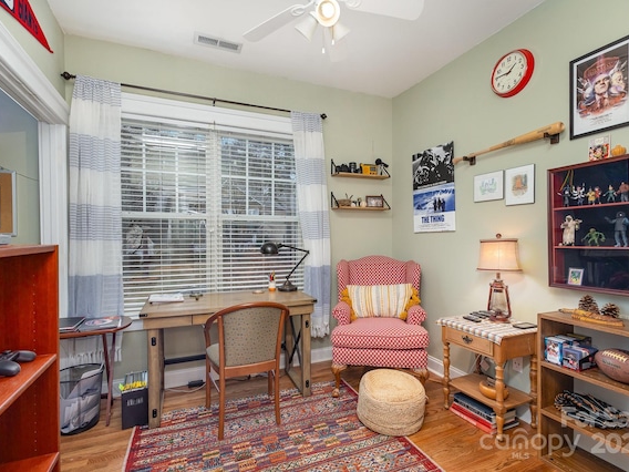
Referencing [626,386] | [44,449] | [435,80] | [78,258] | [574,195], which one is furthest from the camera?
[435,80]

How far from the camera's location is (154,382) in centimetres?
213

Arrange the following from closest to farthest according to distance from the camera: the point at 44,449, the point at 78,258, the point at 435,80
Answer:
the point at 44,449 < the point at 78,258 < the point at 435,80

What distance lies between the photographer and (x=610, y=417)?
5.21 ft

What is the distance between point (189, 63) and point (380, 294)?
2634 millimetres

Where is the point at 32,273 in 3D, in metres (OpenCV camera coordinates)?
(-0.98, 0.13, 1.14)

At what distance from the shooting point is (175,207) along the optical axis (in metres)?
2.82

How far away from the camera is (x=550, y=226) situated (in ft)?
6.34

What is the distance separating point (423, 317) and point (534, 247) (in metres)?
0.95

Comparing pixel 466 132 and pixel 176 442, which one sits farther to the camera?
pixel 466 132

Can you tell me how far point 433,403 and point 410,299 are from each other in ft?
2.77

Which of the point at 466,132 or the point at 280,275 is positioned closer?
the point at 466,132

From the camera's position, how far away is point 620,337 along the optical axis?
65.7 inches

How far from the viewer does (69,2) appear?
2141 mm

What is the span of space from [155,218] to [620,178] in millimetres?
3165

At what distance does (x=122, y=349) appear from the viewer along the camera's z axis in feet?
8.68

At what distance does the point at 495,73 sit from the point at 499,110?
28 centimetres

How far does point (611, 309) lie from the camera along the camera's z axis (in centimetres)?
163

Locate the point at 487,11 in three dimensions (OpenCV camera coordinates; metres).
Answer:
(1.18, -1.52, 2.16)

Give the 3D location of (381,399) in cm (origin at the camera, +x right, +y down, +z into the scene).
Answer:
(43, 103, 203)

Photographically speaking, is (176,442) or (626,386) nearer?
(626,386)

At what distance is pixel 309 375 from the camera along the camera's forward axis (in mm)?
2513

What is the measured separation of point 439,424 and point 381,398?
0.47 metres
